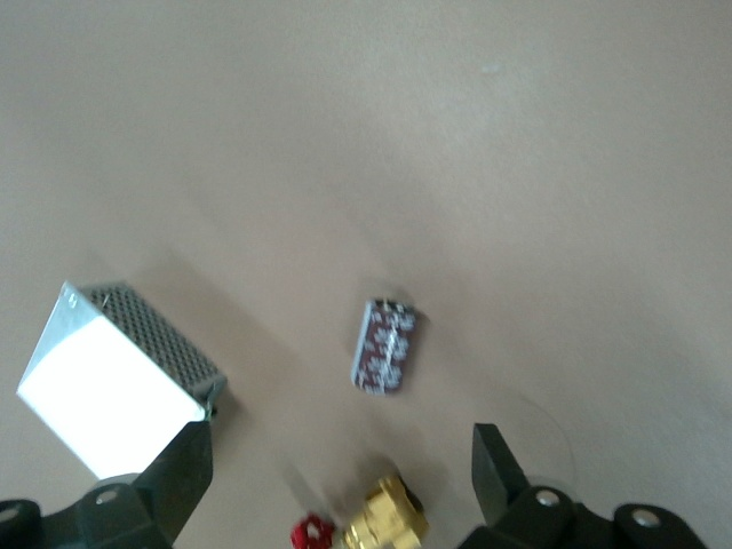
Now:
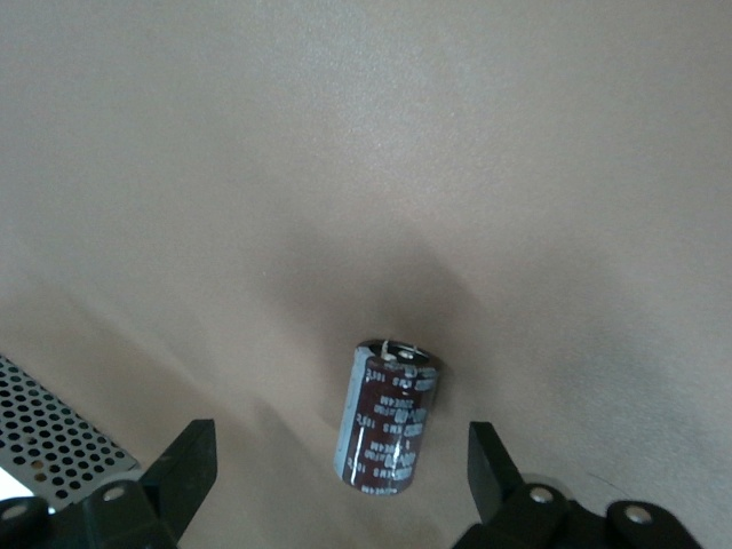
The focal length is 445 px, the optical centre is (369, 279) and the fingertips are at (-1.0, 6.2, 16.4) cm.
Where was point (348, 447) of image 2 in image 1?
[358, 362]
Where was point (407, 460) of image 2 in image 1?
[396, 375]
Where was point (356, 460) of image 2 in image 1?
[362, 370]
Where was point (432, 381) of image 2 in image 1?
[413, 324]
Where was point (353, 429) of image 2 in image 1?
[362, 350]
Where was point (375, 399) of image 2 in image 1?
[375, 332]
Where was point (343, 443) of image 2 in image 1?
[356, 359]
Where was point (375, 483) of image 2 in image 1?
[374, 386]
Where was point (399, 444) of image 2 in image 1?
[390, 362]
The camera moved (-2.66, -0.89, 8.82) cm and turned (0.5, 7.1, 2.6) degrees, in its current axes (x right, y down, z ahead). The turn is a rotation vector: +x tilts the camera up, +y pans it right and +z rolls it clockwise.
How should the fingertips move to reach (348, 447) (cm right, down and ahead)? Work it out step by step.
In image 1: (358, 362)
Lens distortion: small
Without the rotation = (358, 362) rotated by (-0.5, -7.1, -2.6) degrees = (306, 369)
Disparity in y = 369 − 447 = -78 px
Pixels from centre = 369 − 279 = 90 px
Depth = (focal length × move down − pixels from centre × move ahead) ÷ disparity = (445 × (-0.89) − 90 × 8.82) ÷ (-78) = (-396.05 − 793.8) ÷ (-78) = -1189.85 ÷ (-78) = 15.3 cm
Right of the camera = (x − centre x) × depth ÷ focal length = (348 − 369) × 15.3 ÷ 445 = -0.7 cm
Down from the camera = (y − centre y) × depth ÷ focal length = (447 − 279) × 15.3 ÷ 445 = 5.8 cm
From the fingertips = (right, down, depth) − fingertips = (-0.7, 5.8, 15.3) − (-1.0, 6.2, 16.4) = (0.3, -0.4, -1.1) cm
Between the fingers? yes
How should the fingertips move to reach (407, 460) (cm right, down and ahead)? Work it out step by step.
In image 1: (396, 375)
Lens distortion: small
Without the rotation = (396, 375) rotated by (-0.5, -7.1, -2.6) degrees = (345, 379)
Disparity in y = 379 − 460 = -81 px
Pixels from centre = 379 − 279 = 100 px
Depth = (focal length × move down − pixels from centre × move ahead) ÷ disparity = (445 × (-0.89) − 100 × 8.82) ÷ (-81) = (-396.05 − 882) ÷ (-81) = -1278.05 ÷ (-81) = 15.8 cm
Right of the camera = (x − centre x) × depth ÷ focal length = (407 − 369) × 15.8 ÷ 445 = 1.3 cm
Down from the camera = (y − centre y) × depth ÷ focal length = (460 − 279) × 15.8 ÷ 445 = 6.4 cm
From the fingertips = (right, down, depth) − fingertips = (1.3, 6.4, 15.8) − (-1.0, 6.2, 16.4) = (2.3, 0.2, -0.6) cm
Between the fingers? maybe
